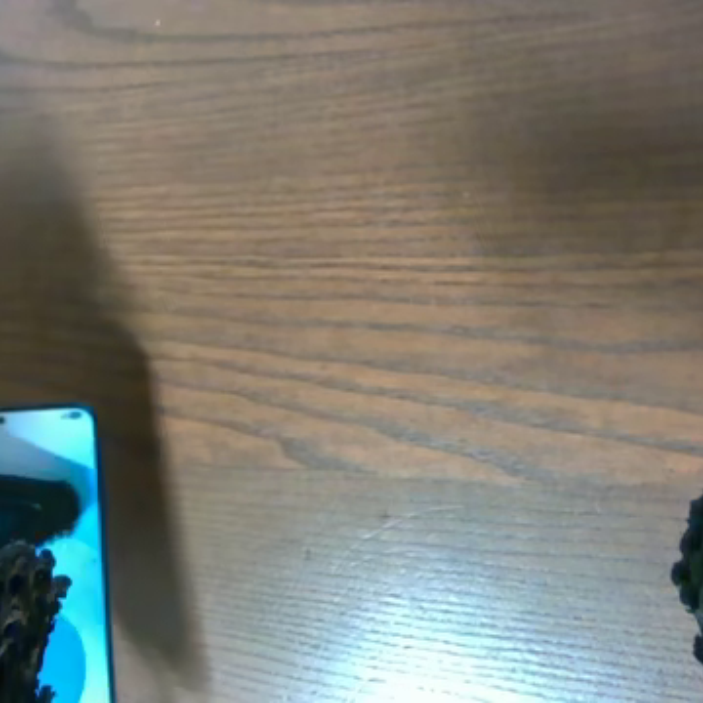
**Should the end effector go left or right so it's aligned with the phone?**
That's left.

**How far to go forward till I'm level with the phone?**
Something like 136 mm.

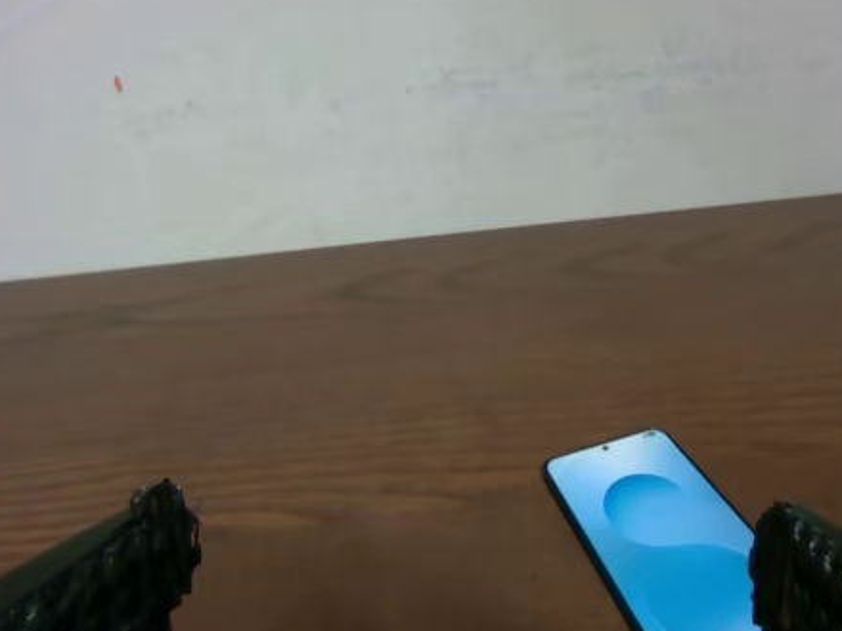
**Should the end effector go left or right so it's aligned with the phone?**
That's right.

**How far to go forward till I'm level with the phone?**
Something like 144 mm.

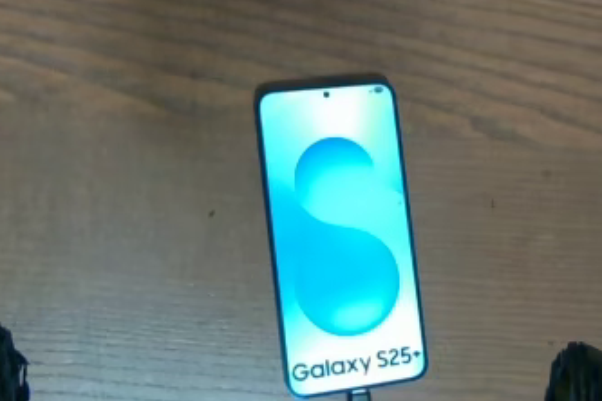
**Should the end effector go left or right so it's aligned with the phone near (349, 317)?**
That's right.

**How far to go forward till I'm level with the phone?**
Something like 167 mm.

